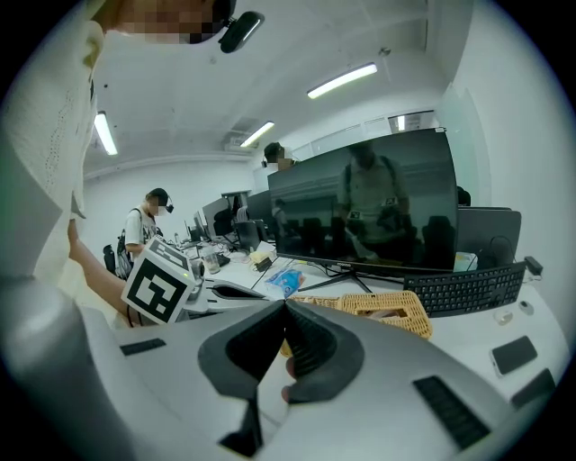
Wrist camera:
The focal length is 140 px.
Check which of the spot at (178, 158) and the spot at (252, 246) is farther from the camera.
the spot at (178, 158)
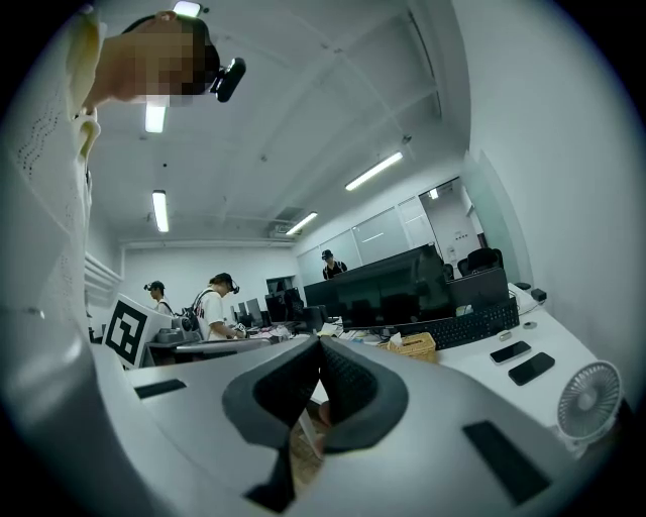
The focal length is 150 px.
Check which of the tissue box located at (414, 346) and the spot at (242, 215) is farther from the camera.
the spot at (242, 215)
